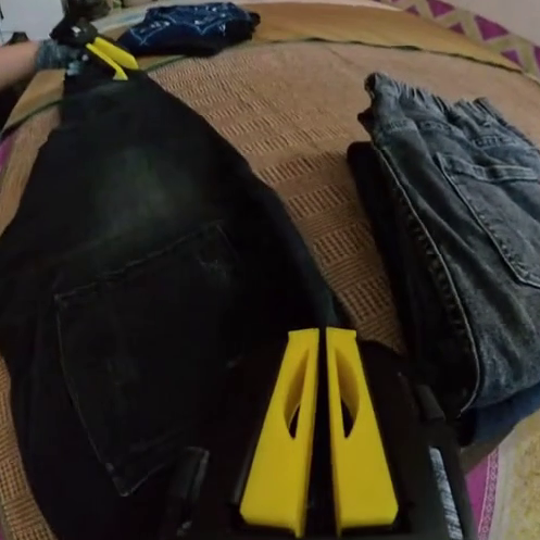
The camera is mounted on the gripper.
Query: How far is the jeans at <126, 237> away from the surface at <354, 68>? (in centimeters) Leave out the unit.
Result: 72.7
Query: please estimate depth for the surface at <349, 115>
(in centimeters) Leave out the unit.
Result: 55.1
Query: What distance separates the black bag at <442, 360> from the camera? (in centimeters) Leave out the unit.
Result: not in view
